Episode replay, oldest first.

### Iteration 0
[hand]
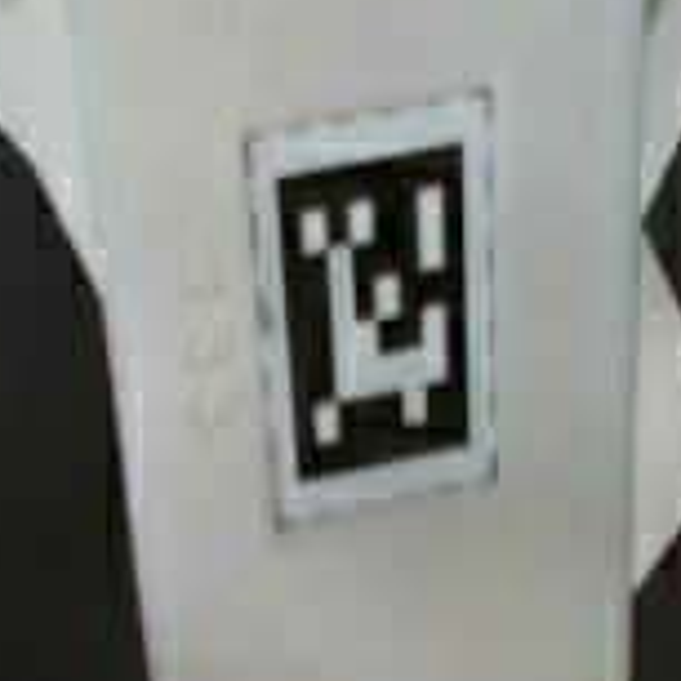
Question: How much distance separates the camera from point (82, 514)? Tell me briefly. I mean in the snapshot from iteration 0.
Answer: Depth: 26cm.

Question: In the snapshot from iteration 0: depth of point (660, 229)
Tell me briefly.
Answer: Looks like 24cm.


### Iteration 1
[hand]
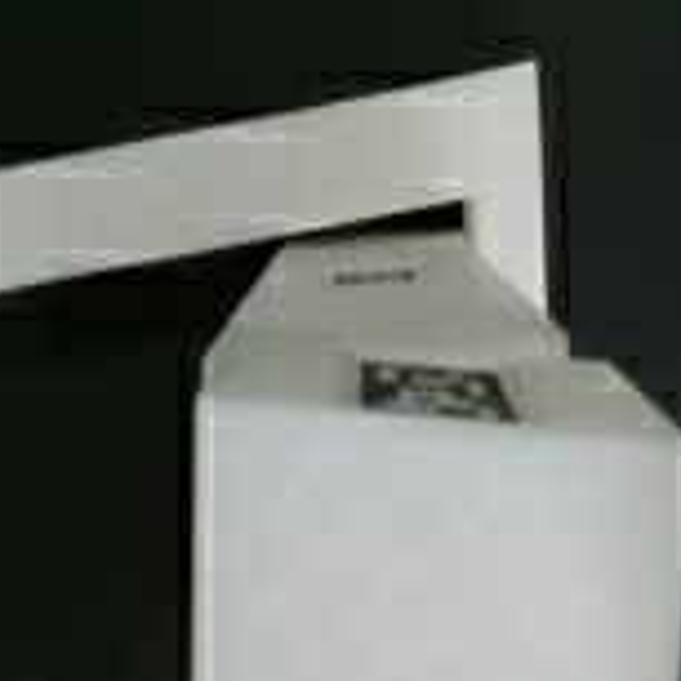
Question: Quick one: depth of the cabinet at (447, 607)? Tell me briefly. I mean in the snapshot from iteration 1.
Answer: I'd estimate 8cm.

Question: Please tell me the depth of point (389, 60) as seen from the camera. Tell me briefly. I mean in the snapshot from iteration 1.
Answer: I'd say 24cm.

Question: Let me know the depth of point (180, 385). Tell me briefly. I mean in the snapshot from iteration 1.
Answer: Roughly 25cm.

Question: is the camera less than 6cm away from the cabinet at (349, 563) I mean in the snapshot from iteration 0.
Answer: no

